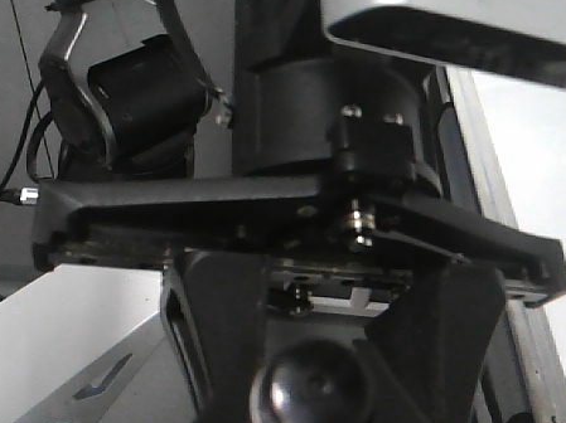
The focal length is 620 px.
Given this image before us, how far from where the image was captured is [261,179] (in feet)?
0.566

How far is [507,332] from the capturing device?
36.1cm

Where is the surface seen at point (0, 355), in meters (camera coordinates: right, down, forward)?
(-0.210, 0.108, 0.468)

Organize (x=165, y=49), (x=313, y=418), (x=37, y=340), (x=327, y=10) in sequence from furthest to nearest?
1. (x=37, y=340)
2. (x=165, y=49)
3. (x=327, y=10)
4. (x=313, y=418)

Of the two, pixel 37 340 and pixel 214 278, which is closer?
pixel 214 278

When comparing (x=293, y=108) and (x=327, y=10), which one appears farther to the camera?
(x=293, y=108)

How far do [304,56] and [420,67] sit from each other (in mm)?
39

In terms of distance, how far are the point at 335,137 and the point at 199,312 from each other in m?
0.059

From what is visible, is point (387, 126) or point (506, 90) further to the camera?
point (506, 90)

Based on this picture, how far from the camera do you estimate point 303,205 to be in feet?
0.564

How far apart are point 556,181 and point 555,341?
116 millimetres

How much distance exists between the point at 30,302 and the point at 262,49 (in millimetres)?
361

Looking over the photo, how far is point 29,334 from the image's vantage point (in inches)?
18.51

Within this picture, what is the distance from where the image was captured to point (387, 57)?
0.188 meters

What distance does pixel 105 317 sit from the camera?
18.42 inches

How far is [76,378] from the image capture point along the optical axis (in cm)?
46.2

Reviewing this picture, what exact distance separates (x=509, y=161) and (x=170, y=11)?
11.05 inches

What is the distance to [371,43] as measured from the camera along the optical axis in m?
0.142

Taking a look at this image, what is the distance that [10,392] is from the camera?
18.13 inches

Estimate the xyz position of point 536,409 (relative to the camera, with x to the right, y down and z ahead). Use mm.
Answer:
(129, 101, 312)

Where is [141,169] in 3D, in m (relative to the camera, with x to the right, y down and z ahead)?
(-0.099, -0.030, 0.437)

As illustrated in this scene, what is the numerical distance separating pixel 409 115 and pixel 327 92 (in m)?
0.027

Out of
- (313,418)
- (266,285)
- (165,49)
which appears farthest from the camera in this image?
(165,49)
